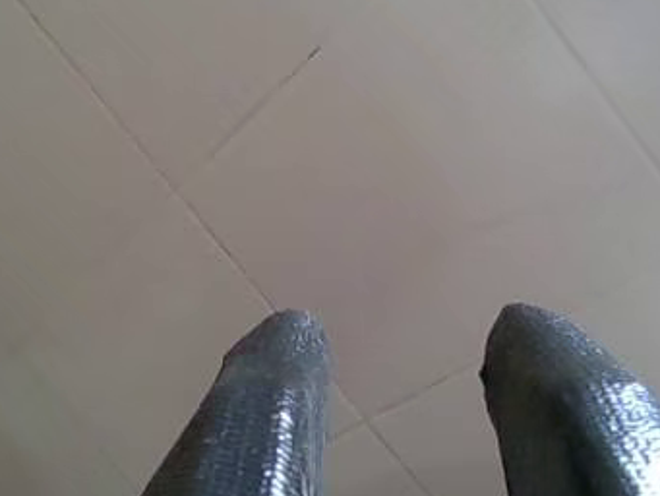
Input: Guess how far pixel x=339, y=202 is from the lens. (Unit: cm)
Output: Pixel x=339, y=202 sits about 45.8 cm away.
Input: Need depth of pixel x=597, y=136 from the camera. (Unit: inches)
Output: Roughly 15.0 in from the viewpoint.
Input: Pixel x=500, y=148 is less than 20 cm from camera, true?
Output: No.
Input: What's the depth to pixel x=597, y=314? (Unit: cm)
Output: It's about 41.7 cm away.
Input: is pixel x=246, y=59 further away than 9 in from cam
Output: Yes.
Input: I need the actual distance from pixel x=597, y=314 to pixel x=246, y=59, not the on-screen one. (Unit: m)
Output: About 0.241 m, straight-line.
